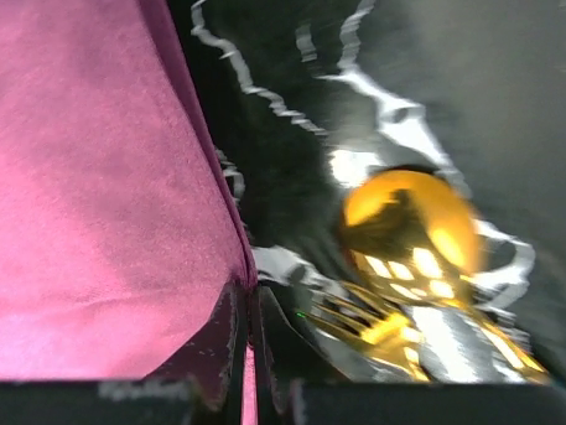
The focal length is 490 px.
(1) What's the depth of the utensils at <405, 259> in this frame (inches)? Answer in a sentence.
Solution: The z-distance from the camera to the utensils at <405, 259> is 6.2 inches.
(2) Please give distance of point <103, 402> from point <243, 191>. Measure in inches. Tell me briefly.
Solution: As the crow flies, point <103, 402> to point <243, 191> is 4.7 inches.
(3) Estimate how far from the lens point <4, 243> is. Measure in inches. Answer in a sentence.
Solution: As far as I can tell, point <4, 243> is 5.9 inches from the camera.
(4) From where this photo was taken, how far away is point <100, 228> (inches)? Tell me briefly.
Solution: Looking through the camera, point <100, 228> is about 5.7 inches away.
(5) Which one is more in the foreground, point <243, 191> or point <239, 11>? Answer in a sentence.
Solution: Of point <243, 191> and point <239, 11>, the camera is closer to point <239, 11>.
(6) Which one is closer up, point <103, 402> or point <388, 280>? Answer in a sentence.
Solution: Of the two, point <103, 402> and point <388, 280>, the one nearest the camera is point <103, 402>.
